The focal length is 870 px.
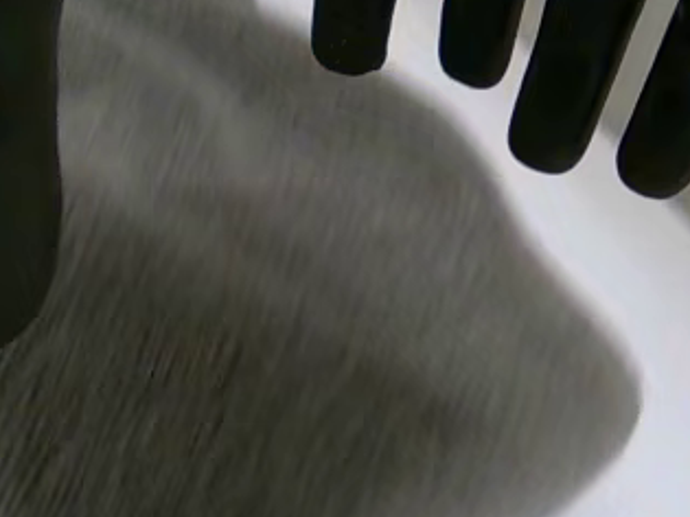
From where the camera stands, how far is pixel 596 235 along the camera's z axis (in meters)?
0.486

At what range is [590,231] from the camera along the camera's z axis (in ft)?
1.585

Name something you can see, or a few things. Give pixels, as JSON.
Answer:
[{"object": "towel", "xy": [257, 417]}]

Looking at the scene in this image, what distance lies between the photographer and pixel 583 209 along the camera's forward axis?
50.2cm

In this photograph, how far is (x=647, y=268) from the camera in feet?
1.641

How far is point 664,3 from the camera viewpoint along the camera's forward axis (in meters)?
0.637

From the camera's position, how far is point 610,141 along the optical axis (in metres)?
0.644

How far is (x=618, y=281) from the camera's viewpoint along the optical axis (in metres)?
0.456
